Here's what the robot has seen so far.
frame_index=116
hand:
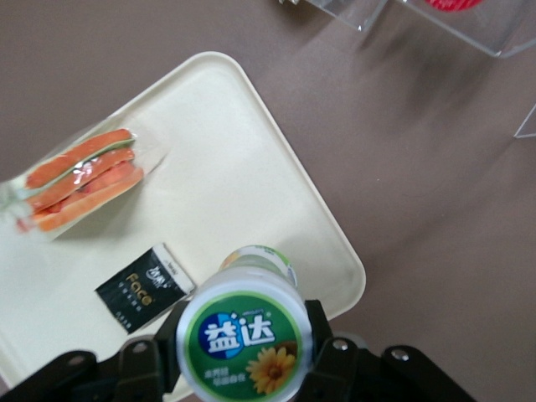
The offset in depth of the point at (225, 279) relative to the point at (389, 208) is -16.3 cm.
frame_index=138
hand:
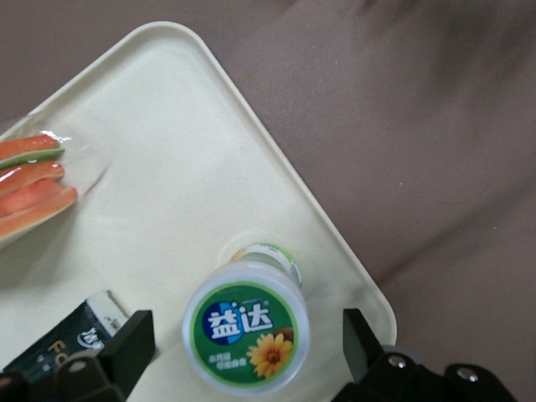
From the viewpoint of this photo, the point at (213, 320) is 13.5 cm away.
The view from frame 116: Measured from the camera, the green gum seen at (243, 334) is 12.4 cm away.
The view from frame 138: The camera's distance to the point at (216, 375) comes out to 13.5 cm.
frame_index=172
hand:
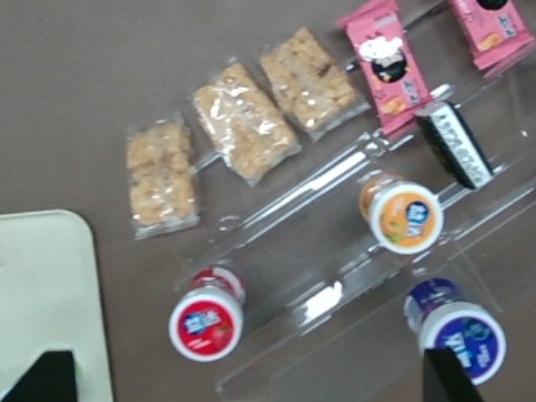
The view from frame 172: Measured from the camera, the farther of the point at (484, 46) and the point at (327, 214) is the point at (327, 214).
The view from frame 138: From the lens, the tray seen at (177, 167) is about 21.7 cm away.
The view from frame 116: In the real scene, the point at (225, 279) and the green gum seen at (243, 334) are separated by 2.2 cm, point to point.
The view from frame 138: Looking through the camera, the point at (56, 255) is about 22.4 cm away.
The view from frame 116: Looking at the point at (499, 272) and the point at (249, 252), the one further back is the point at (499, 272).
